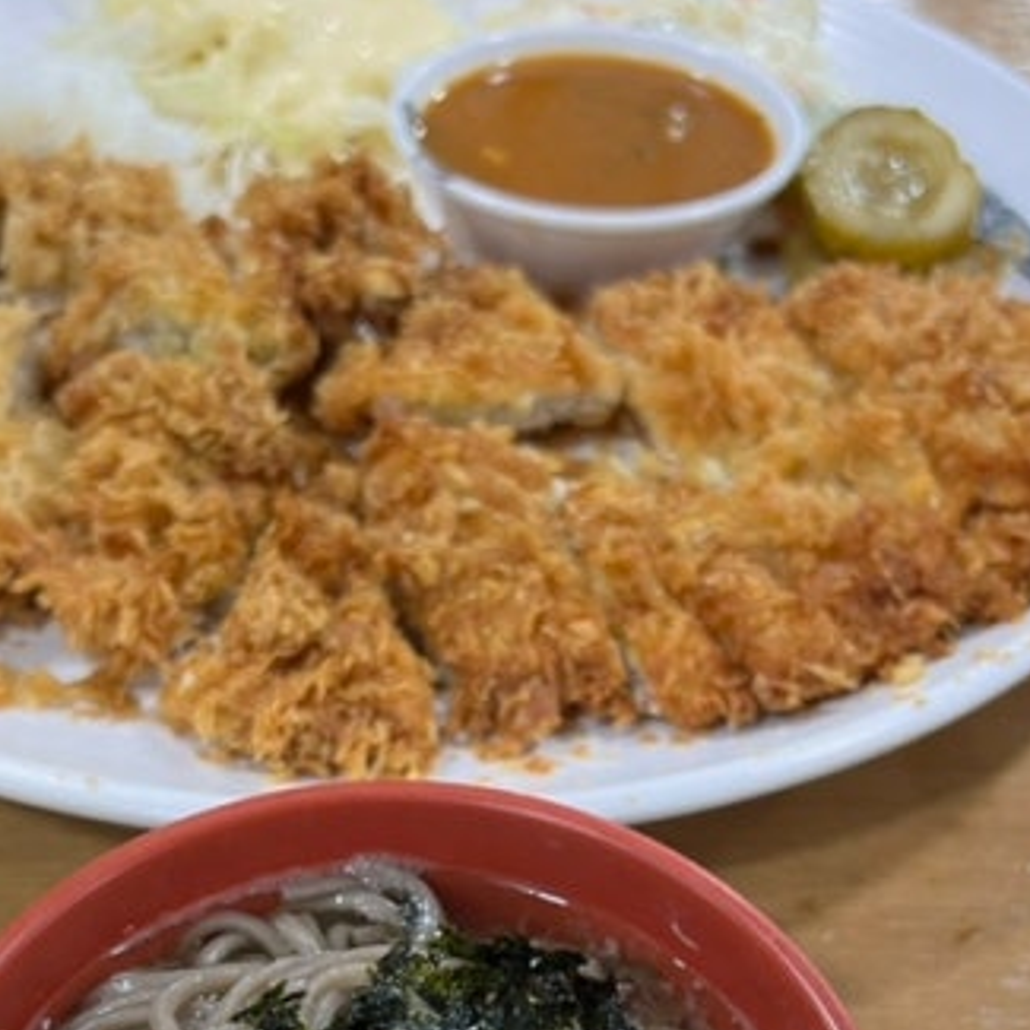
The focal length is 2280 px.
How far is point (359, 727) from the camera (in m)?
0.345
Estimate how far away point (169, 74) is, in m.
0.486
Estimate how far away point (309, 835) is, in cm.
27.9
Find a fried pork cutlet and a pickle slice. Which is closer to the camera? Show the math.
Fried pork cutlet: at (996, 419), depth ~ 38.2 cm
Pickle slice: at (888, 188), depth ~ 43.8 cm
Depths: 38.2 < 43.8
Closer to the camera: fried pork cutlet
